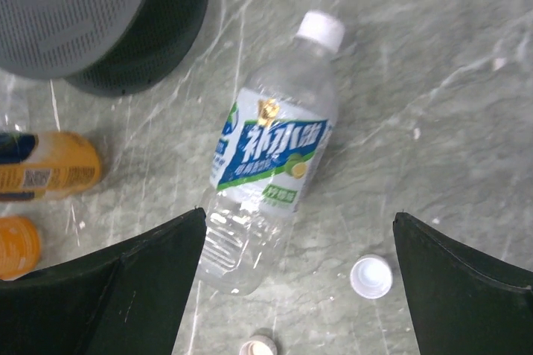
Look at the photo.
Depth reading at the stubby orange bottle at [13, 237]?
0.309 metres
How far across, left or right, is the stubby orange bottle at [13, 237] from the jaws?
left: 0.282 metres
